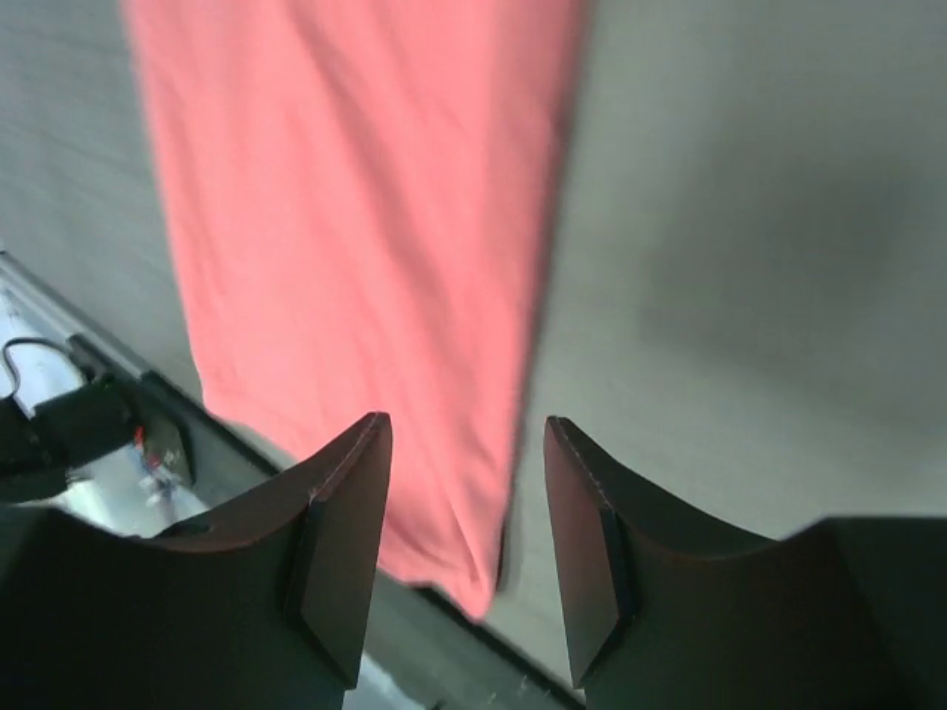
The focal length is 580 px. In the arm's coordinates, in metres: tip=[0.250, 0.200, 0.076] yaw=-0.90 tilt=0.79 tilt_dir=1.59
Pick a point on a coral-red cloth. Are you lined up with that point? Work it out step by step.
Coral-red cloth: pixel (357, 151)
Spot straight below the gripper: (574, 355)
Offset right in the image ≈ -0.094 m
Offset up in the image ≈ 0.058 m
Image right, in the arm's axes = (cos(yaw), sin(yaw)) = (cos(-0.90), sin(-0.90)) = (0.622, -0.783)
Image up, in the arm's axes = (-sin(yaw), cos(yaw)) = (0.783, 0.622)
Move = offset right * image right + offset up * image up = -0.094 * (0.622, -0.783) + 0.058 * (0.783, 0.622) = (-0.013, 0.110) m
Goal = tip + move = (0.250, 0.200) + (-0.013, 0.110) = (0.237, 0.310) m
Length of the move = sqrt((-0.013)^2 + 0.110^2) = 0.111 m
Lined up (within 0.02 m)? 0.111 >= 0.02, so no
